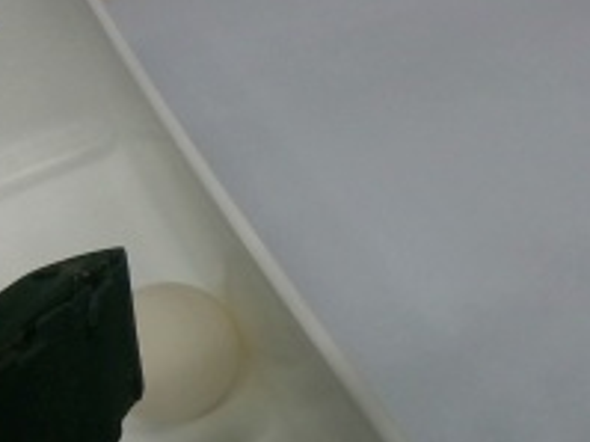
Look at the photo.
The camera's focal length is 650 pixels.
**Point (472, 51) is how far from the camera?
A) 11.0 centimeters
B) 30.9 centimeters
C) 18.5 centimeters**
B

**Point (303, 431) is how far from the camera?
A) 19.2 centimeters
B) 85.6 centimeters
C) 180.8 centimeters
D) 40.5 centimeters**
A

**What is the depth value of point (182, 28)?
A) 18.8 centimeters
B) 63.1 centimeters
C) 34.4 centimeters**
C

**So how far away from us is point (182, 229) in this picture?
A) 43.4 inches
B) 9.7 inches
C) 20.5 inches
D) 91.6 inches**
B

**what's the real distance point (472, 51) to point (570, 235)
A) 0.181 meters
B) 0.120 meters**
B

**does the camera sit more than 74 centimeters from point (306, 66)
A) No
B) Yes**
A

